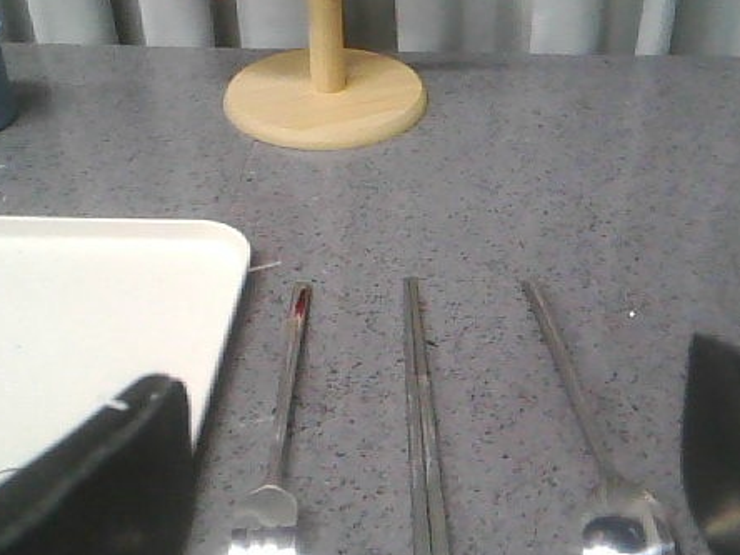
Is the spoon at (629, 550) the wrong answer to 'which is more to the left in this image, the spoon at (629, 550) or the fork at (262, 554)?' yes
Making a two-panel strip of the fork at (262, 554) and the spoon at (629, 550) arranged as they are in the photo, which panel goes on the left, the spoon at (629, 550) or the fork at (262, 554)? the fork
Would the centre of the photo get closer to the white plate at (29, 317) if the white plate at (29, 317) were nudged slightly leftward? no
